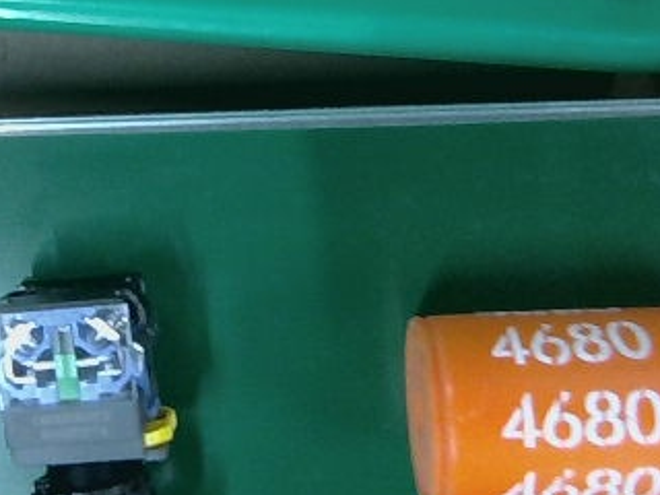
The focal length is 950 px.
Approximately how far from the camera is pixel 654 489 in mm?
218

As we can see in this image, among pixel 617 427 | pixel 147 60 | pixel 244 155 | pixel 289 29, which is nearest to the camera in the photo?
pixel 617 427

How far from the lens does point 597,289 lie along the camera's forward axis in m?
0.247

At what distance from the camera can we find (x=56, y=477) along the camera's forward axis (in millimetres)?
225

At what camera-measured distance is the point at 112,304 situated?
0.218m

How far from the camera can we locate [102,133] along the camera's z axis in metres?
0.230

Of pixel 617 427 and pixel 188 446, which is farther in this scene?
pixel 188 446

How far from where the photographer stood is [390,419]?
0.824ft

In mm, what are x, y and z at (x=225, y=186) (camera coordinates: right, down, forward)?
(-26, -15, 235)

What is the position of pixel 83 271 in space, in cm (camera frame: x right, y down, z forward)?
(-6.2, 0.6, 23.7)

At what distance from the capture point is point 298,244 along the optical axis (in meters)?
0.239

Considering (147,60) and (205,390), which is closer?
(205,390)

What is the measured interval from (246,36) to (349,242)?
0.070m

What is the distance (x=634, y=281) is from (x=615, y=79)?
0.081 metres

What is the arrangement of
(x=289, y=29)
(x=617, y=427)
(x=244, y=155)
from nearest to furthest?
(x=617, y=427) → (x=244, y=155) → (x=289, y=29)

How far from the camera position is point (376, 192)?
0.237m

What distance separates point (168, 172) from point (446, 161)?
6.9 cm

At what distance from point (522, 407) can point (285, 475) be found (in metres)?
0.072

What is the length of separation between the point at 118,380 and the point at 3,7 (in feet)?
0.378

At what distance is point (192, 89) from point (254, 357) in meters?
0.095

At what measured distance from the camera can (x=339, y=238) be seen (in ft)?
0.786

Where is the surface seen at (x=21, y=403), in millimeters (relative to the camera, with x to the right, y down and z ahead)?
(-72, 36, 219)

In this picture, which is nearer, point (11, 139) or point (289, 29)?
point (11, 139)
